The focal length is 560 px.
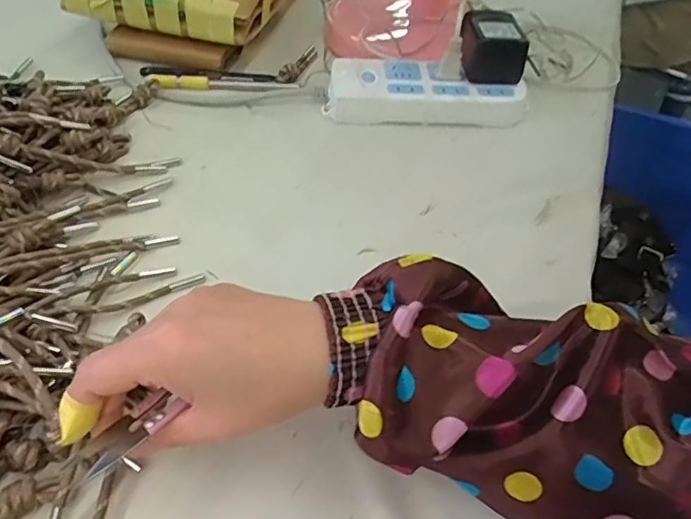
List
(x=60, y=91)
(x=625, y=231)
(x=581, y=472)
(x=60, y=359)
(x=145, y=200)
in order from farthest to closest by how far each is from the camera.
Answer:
(x=625, y=231) > (x=60, y=91) > (x=145, y=200) > (x=60, y=359) > (x=581, y=472)

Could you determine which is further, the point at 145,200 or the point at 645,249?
the point at 645,249

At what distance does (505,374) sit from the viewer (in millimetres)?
246

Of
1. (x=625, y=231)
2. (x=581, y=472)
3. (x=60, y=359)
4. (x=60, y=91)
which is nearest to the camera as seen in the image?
(x=581, y=472)

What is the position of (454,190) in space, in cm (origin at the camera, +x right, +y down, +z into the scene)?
(9.7, -6.1, 49.7)

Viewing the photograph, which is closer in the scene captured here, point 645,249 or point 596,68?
point 596,68

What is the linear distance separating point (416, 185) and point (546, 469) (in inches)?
11.96

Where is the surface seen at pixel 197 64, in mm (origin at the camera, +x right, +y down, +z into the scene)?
(-149, -195, 559)

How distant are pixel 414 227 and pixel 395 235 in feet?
0.062

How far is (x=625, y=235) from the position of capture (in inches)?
44.74

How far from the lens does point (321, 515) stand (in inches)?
11.22

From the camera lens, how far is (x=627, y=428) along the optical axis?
0.266m

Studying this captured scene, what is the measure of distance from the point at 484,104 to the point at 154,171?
11.76 inches

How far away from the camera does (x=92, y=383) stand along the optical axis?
0.244 metres

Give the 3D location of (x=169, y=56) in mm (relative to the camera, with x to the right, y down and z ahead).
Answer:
(-177, -204, 562)

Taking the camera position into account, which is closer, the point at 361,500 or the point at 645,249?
the point at 361,500

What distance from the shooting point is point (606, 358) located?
0.267 metres

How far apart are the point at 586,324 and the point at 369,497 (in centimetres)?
14.1

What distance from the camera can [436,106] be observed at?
0.514 meters

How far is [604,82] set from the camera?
60.2cm

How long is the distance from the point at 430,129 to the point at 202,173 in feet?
0.711

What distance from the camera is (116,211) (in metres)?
0.415

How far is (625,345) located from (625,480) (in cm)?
6.2
